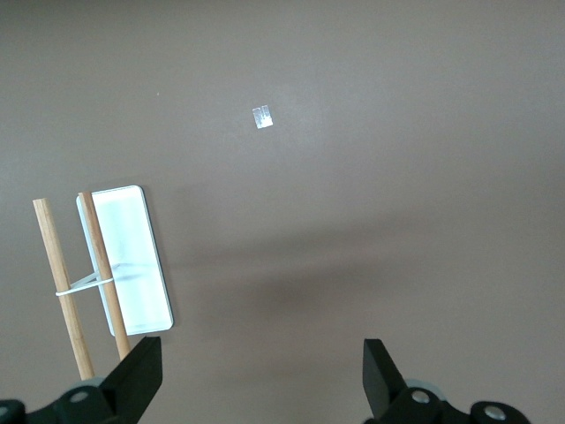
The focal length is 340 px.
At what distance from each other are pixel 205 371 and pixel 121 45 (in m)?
0.530

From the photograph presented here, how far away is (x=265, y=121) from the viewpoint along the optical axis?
510 millimetres

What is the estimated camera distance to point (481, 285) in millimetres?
533

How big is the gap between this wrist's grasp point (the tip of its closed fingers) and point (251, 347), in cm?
43.1

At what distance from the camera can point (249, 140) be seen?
515mm

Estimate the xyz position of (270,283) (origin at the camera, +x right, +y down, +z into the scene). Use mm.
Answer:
(-23, 109, 547)

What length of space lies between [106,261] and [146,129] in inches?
8.11

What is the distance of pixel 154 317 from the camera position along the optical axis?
55.7 cm

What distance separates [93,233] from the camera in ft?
1.436

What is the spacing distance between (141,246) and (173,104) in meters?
0.226

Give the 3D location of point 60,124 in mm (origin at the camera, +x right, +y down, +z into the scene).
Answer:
(-346, -140, 522)

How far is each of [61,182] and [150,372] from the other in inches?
20.10

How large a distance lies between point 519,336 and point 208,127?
0.589 m

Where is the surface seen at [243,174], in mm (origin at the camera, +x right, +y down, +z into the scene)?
(-64, -63, 523)

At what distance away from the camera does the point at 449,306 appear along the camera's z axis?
540 millimetres

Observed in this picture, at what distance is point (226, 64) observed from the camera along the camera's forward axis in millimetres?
500

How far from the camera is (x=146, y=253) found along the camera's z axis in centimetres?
54.3

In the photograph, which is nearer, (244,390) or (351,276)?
(351,276)

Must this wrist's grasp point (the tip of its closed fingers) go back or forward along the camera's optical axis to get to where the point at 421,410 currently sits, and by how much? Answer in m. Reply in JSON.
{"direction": "back", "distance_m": 0.067}

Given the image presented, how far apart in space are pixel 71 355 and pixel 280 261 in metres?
0.396

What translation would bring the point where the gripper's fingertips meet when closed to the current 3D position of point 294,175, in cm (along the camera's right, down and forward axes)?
(2.4, -12.4, 35.5)

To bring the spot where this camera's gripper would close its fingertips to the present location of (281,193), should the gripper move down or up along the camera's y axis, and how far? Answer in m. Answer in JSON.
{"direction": "up", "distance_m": 0.097}

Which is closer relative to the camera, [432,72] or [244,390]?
[432,72]

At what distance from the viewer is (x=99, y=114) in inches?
20.38
